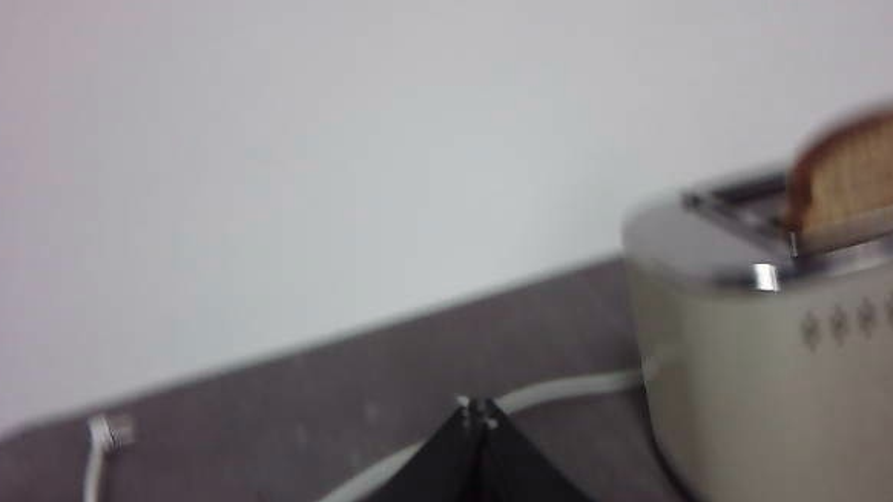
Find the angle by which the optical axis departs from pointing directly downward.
approx. 71 deg
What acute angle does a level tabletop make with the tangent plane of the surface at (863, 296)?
approx. 89 deg
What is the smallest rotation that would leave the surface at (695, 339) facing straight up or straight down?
approx. 88 deg
